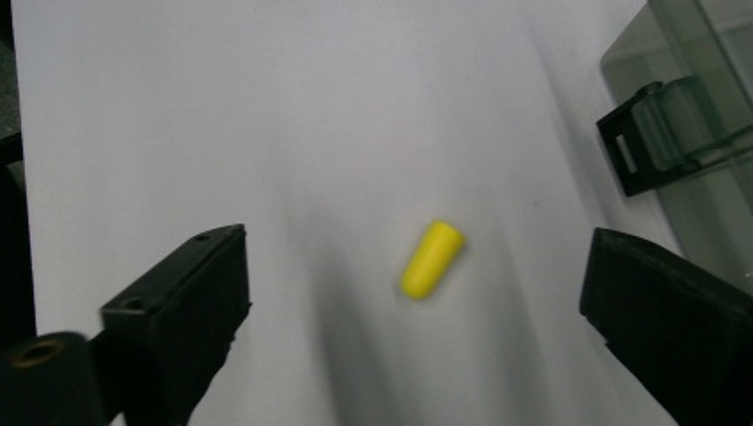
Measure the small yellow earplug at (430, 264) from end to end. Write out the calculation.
Real size: about 2.5 cm
Endpoints: (412, 298), (451, 226)
Size in the image = sqrt((451 - 412)^2 + (298 - 226)^2) = 82 px
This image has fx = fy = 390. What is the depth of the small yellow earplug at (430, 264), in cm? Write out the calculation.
Distance from the camera = focal length * real size / size in the image = 390 * 2.5 / 82 = 11.9 cm
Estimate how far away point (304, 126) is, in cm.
13.9
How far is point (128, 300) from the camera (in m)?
0.057
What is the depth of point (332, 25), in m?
0.147
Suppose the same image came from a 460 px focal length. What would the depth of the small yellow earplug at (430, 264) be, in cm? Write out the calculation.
Distance from the camera = focal length * real size / size in the image = 460 * 2.5 / 82 = 14.0 cm
